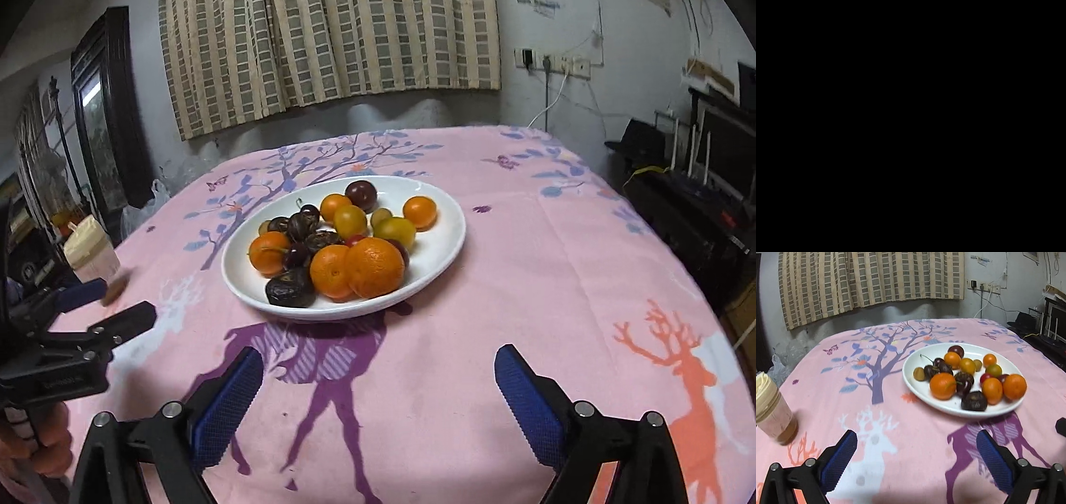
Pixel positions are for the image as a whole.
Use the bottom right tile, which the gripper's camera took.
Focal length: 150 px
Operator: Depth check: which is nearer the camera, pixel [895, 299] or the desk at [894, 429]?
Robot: the desk at [894, 429]
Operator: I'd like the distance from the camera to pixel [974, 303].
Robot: about 41.3in
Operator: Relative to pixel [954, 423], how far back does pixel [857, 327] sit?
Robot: about 33.5in
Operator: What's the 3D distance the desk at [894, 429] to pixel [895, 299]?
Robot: about 38.3in
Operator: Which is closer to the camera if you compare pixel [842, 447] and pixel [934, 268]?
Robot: pixel [842, 447]
